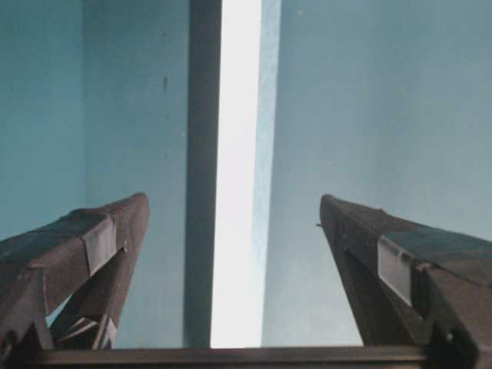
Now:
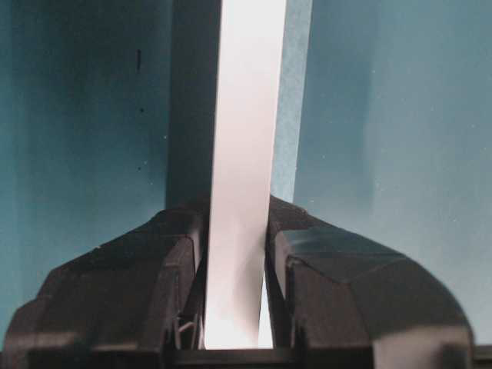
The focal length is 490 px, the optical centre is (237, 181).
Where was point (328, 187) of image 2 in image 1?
[294, 167]
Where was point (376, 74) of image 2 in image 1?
[325, 90]
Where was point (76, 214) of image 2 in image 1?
[123, 186]
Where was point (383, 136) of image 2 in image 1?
[331, 132]
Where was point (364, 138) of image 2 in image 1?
[318, 133]
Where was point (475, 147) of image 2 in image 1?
[395, 139]
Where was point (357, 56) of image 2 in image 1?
[311, 78]
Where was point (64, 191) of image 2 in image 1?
[115, 170]
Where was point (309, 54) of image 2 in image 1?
[279, 77]
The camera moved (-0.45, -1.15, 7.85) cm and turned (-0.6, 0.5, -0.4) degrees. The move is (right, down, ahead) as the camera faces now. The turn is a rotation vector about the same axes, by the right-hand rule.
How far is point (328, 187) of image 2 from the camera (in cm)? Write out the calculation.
Same point in image 1: (294, 167)
Lens distortion: small
Without the rotation = (294, 167) rotated by (0.6, -0.5, 0.4) degrees = (290, 162)
Parallax in x = 290 - 328 = -38 px
Pixels from centre = 290 - 237 = 53 px
Depth = (focal length × move right - pixels from centre × move ahead) / parallax = (490 × (-0.45) - 53 × 7.85) / (-38) = (-220.5 - 416.05) / (-38) = -636.55 / (-38) = 16.8 cm
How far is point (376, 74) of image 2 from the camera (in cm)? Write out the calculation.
Same point in image 1: (325, 90)
Lens distortion: small
Without the rotation = (325, 90) rotated by (0.6, -0.5, 0.4) degrees = (321, 85)
Parallax in x = 321 - 376 = -55 px
Pixels from centre = 321 - 237 = 84 px
Depth = (focal length × move right - pixels from centre × move ahead) / parallax = (490 × (-0.45) - 84 × 7.85) / (-55) = (-220.5 - 659.4) / (-55) = -879.9 / (-55) = 16.0 cm
